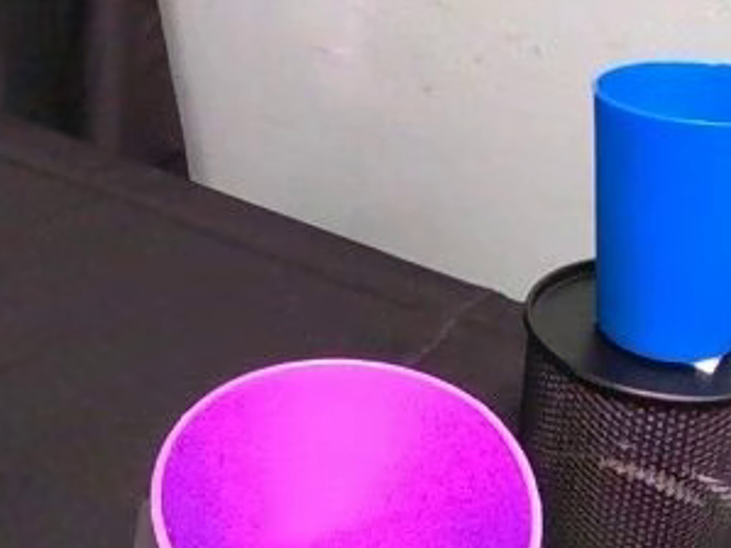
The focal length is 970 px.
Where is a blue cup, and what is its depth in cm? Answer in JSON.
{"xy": [700, 143], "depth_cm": 26.0}
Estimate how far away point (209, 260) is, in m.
0.569
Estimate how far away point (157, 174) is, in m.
0.681
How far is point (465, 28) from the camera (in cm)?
80.2
